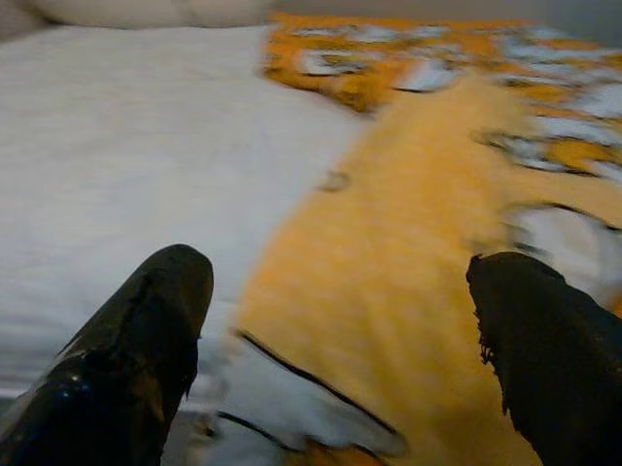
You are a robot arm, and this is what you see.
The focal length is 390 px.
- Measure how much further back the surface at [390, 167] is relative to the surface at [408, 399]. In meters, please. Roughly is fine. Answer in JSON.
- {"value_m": 0.13}
